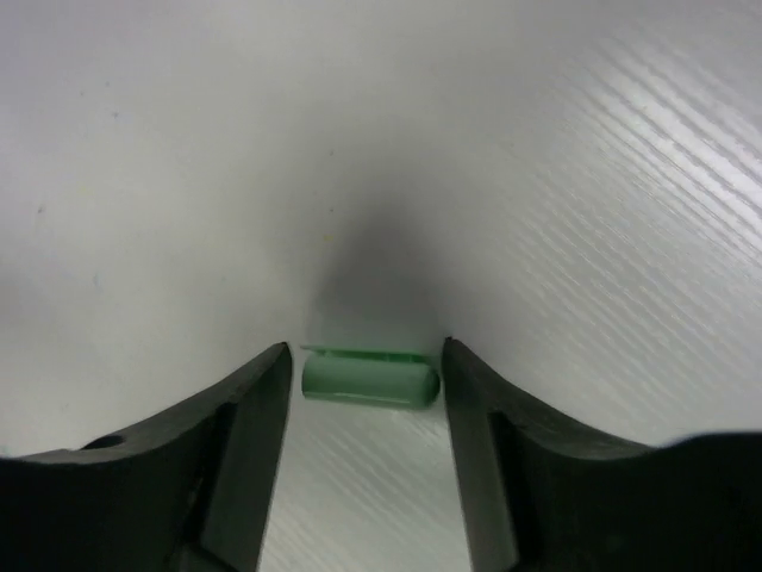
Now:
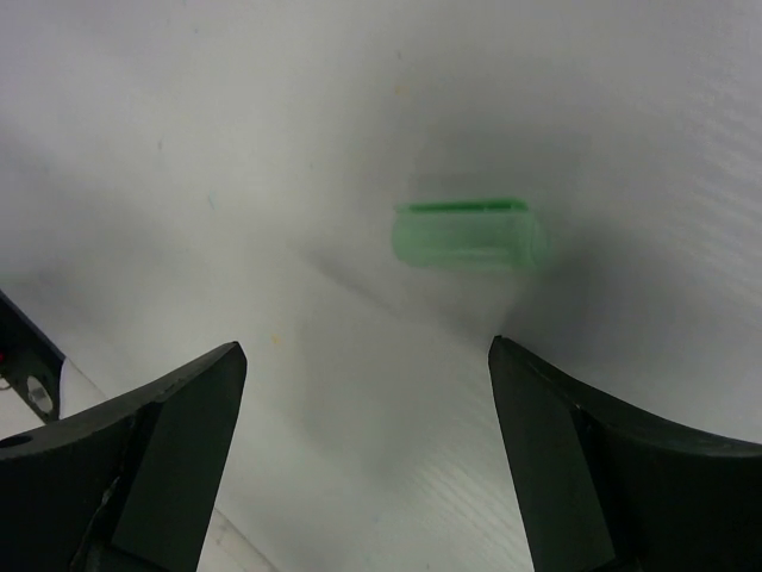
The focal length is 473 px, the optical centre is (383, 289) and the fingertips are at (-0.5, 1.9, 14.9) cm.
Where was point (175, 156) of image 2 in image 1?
[55, 224]
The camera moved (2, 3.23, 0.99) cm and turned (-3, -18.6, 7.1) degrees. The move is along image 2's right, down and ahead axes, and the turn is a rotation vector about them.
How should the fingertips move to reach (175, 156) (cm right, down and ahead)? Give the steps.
Match in image 1: (55, 224)
Lens distortion: small
Without the rotation = (55, 224) rotated by (3, 18.6, -7.1) degrees = (239, 237)
Disparity in y = 237 − 156 = 81 px
Pixels from centre = 237 − 289 = -52 px
Depth = (focal length × move down − pixels from centre × move ahead) / disparity = (473 × 3.23 − (-52) × 0.99) / 81 = (1527.79 − (-51.48)) / 81 = 1579.27 / 81 = 19.5 cm
Right of the camera = (x − centre x) × depth / focal length = (175 − 383) × 19.5 / 473 = -8.6 cm
Down from the camera = (y − centre y) × depth / focal length = (156 − 289) × 19.5 / 473 = -5.5 cm
Offset = (right, down, depth) − fingertips = (-8.6, -5.5, 19.5) − (-0.5, 1.9, 14.9) = (-8.1, -7.4, 4.6) cm
If I closed now, would that point be between the fingertips? no
